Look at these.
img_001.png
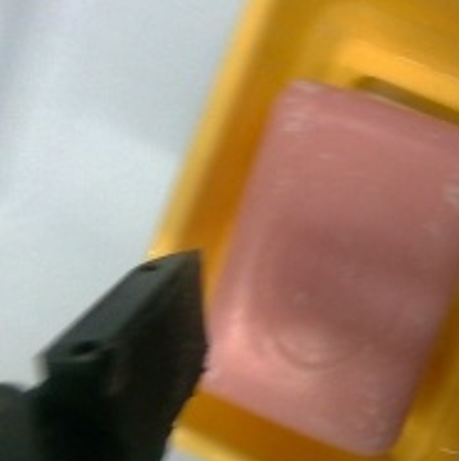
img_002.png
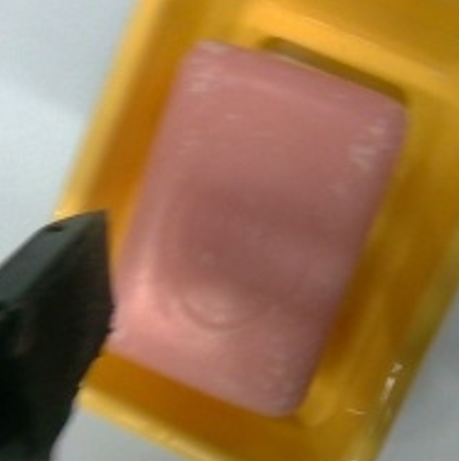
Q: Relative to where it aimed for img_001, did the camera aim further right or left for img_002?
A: right
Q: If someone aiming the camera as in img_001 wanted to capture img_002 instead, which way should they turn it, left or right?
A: right
